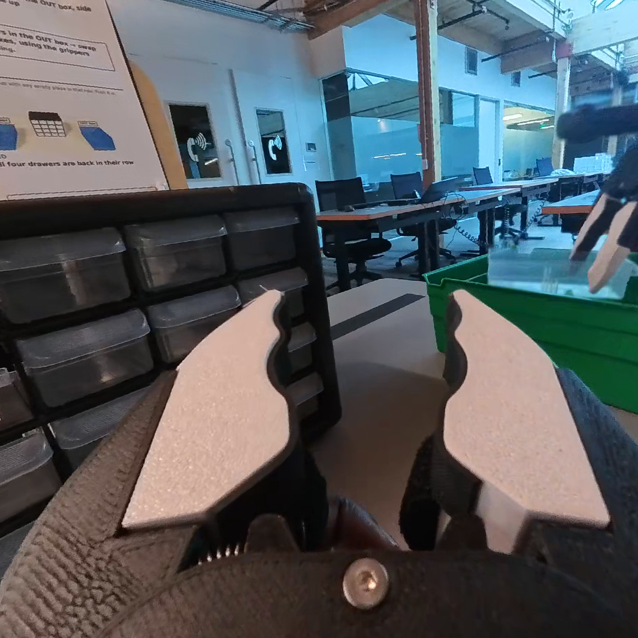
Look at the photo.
Query: Point [48, 87] and point [402, 285]: which one is nearer to the camera?
Result: Point [48, 87]
Query: Give me the range from the camera to point [416, 211]. In meters, please. Roughly is fine.
Result: 2.76 m
Query: What is the depth value of point [142, 145], in meters? Roughly is fine.
Result: 0.45 m
